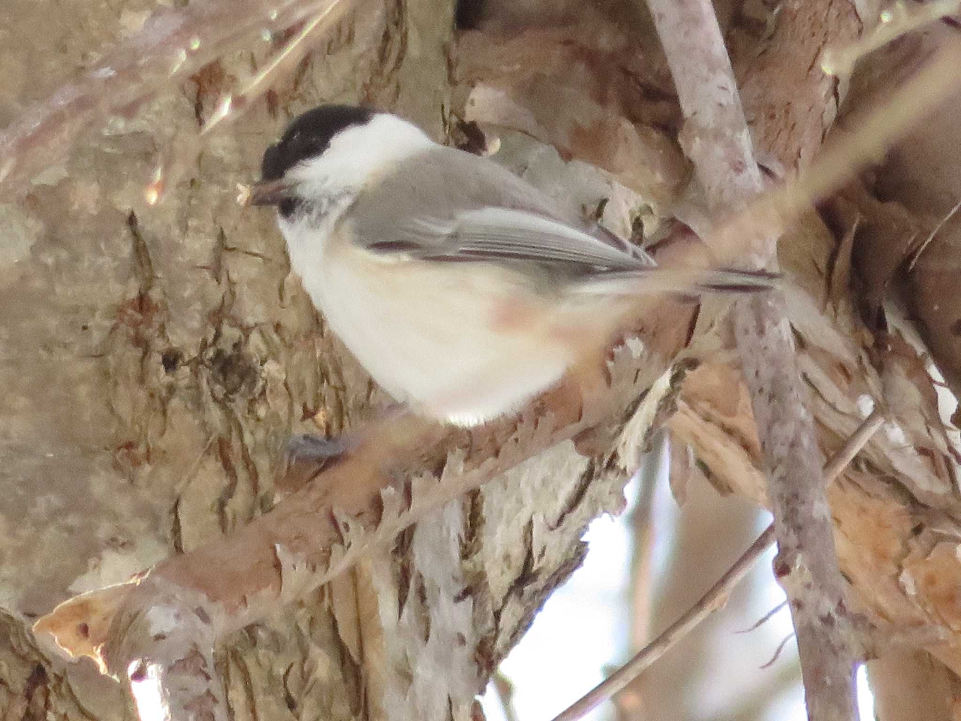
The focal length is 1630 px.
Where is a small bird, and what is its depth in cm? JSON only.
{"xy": [453, 263], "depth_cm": 32.9}
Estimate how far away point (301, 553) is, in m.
0.280
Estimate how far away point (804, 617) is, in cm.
25.6
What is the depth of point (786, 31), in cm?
36.8
